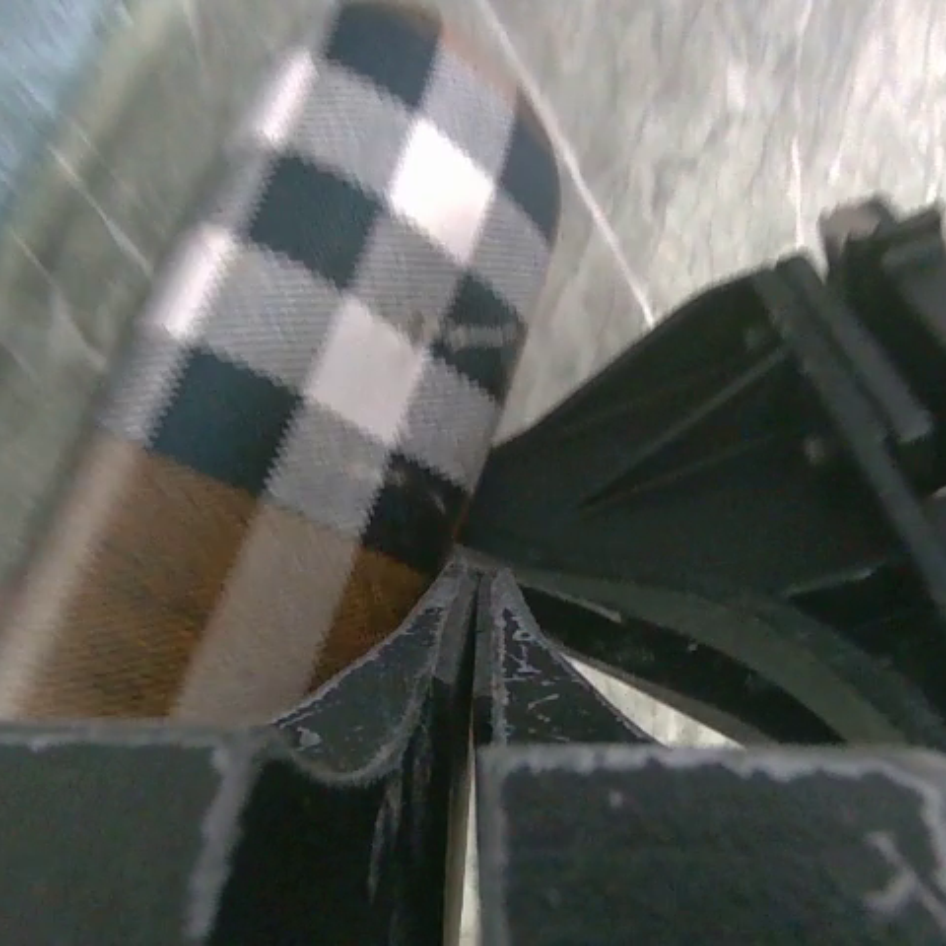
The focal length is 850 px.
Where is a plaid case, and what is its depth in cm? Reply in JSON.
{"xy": [241, 552], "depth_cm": 12.3}
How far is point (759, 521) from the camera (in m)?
0.130
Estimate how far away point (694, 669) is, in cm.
15.0
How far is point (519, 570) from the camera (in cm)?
14.6
